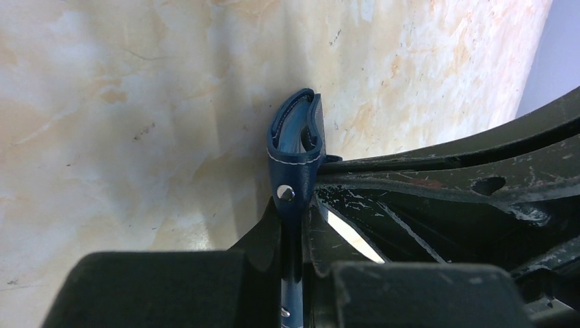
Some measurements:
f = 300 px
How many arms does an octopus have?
An octopus has eight arms.
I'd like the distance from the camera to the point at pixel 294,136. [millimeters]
125
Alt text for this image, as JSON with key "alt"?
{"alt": "Navy stitched item with a metal snap at a gripper's jaws, above a cream marbled surface"}
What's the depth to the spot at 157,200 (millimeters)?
119
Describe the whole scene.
A dark navy, leather-like item with pale stitching and a metal snap is held upright at the gripper's dark jaws. Behind it is a cream surface with tan, marble-like patches. A scuffed, dark curved object with a hole in it fills much of the right side.
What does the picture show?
It shows a gripper's dark jaws at a navy-blue stitched item with a metal snap, over a cream marble-patterned surface.
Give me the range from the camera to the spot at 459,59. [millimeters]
295
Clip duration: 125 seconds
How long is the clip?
125 seconds
